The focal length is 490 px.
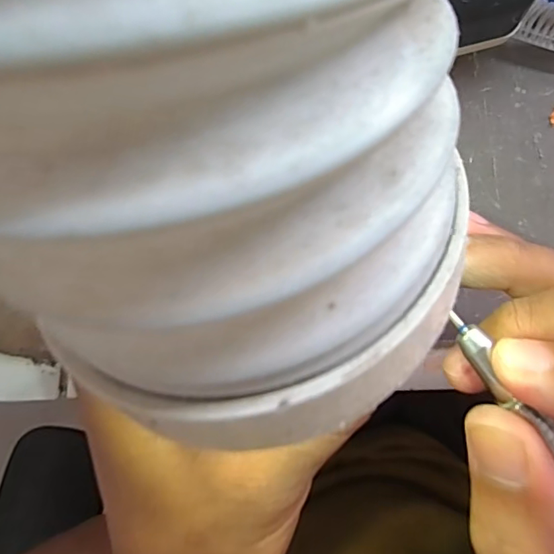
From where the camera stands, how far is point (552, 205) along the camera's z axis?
0.174 meters

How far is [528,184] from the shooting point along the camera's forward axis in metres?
0.175

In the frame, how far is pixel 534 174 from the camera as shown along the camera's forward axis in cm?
17.3

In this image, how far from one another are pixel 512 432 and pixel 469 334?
2.1 centimetres

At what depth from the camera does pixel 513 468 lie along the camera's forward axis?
10.3cm

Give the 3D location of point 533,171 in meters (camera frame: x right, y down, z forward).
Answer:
(0.100, -0.041, 0.173)

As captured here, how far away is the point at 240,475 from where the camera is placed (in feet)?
0.413

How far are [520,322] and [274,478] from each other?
6.6 cm

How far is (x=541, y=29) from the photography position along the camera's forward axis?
0.154m

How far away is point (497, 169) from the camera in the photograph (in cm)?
17.6

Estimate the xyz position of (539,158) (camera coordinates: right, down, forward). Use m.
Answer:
(0.103, -0.046, 0.173)

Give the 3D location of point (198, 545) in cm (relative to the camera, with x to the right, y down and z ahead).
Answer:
(-1.6, 5.9, 13.6)

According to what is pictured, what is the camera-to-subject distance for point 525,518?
0.338 ft

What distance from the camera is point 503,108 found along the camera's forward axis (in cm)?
17.3
